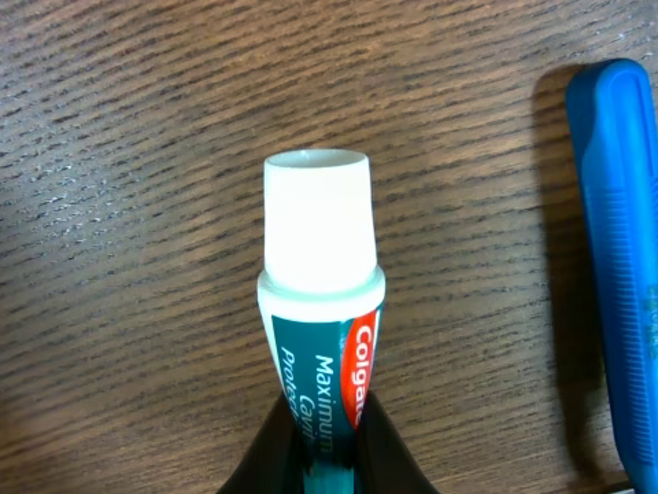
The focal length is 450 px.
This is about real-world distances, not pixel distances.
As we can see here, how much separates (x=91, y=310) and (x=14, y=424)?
0.121 feet

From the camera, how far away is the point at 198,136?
8.1 cm

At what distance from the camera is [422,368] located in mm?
98

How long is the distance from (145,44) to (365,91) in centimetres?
3.8

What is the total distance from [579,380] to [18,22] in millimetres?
131

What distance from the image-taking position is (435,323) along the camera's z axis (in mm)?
94

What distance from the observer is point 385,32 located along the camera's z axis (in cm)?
7.5

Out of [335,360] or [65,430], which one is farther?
[65,430]

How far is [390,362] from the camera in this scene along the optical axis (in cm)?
9.8

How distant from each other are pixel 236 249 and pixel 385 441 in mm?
45

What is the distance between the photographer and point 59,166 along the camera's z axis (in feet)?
0.27

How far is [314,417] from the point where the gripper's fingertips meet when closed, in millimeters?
27

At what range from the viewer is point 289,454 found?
6.5 centimetres

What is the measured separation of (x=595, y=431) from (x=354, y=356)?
0.255 feet

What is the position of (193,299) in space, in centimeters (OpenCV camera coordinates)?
(-2.8, 1.1, 9.2)

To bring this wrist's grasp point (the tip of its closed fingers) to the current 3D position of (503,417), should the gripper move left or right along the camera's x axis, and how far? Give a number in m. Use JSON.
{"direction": "right", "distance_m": 0.039}

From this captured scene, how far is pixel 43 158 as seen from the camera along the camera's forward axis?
0.08 metres

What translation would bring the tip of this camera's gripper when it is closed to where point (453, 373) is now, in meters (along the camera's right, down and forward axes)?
(0.026, -0.006, 0.004)

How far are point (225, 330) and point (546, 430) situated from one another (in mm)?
79

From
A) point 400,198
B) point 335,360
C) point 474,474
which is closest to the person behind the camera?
point 335,360

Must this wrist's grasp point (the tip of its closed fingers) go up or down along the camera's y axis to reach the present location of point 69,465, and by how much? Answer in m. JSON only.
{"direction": "down", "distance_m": 0.018}

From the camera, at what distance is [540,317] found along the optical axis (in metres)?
0.09

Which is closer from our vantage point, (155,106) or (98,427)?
(155,106)

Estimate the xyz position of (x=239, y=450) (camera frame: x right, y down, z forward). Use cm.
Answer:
(-2.1, 4.8, 10.6)

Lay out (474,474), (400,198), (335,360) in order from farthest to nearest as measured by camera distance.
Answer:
1. (474,474)
2. (400,198)
3. (335,360)

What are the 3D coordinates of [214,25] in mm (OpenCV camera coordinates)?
(-19, -37, 75)

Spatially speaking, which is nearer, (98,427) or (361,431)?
(361,431)
